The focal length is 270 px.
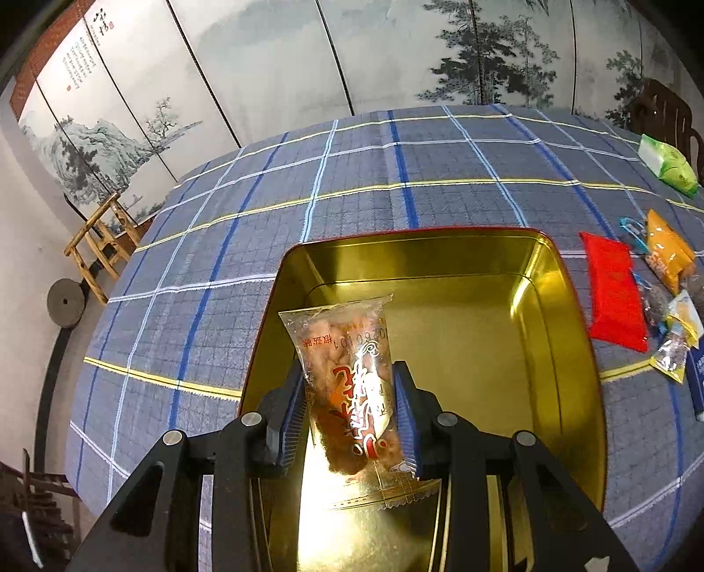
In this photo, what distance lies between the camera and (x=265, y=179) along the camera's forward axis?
0.36 meters

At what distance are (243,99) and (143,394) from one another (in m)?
1.06

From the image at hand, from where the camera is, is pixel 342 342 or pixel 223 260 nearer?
pixel 342 342

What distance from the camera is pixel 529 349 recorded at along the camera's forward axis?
0.15 m

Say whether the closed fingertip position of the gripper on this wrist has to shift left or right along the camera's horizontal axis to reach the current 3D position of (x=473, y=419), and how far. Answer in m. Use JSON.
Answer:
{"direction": "right", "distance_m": 0.072}

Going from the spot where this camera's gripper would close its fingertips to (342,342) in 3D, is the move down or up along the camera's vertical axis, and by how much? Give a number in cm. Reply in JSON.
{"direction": "up", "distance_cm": 1.8}

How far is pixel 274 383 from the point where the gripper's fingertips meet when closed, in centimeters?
5.1

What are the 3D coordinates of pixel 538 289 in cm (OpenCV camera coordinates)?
(12.7, -0.7, 15.1)

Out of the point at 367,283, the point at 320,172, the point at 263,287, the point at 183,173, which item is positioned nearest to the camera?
the point at 367,283

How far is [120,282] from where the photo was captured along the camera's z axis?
33.8cm

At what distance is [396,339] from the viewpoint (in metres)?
0.18

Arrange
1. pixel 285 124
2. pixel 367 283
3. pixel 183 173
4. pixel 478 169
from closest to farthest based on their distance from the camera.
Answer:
pixel 367 283 < pixel 478 169 < pixel 285 124 < pixel 183 173

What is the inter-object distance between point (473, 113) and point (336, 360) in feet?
1.58

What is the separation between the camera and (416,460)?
0.07 meters

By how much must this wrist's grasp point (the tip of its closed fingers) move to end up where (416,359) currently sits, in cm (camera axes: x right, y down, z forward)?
(4.1, 0.3, 3.4)

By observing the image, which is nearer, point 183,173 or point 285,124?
point 285,124

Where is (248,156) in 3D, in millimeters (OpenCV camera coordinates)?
(-198, -277, 447)

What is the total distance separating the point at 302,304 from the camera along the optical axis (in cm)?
19.1

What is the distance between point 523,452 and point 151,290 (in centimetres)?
39.4

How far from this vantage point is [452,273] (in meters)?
0.19

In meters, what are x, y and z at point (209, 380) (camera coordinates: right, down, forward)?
(-0.114, 0.066, 0.192)

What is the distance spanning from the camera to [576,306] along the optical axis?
105 millimetres

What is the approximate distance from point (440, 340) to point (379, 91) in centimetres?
97.6

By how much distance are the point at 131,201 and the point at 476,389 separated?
6.096 ft

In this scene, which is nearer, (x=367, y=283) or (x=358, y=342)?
(x=358, y=342)

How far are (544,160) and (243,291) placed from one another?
389 millimetres

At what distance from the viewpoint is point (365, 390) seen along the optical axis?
0.10m
